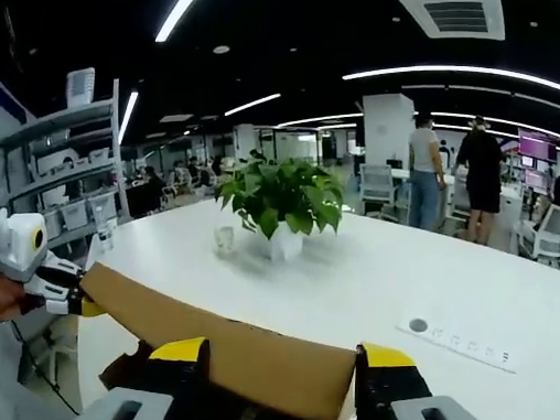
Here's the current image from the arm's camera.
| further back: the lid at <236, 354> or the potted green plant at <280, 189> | potted green plant |
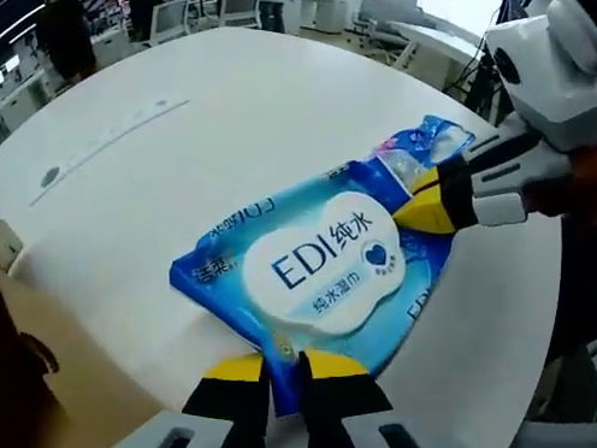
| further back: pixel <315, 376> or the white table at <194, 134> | white table at <194, 134> |
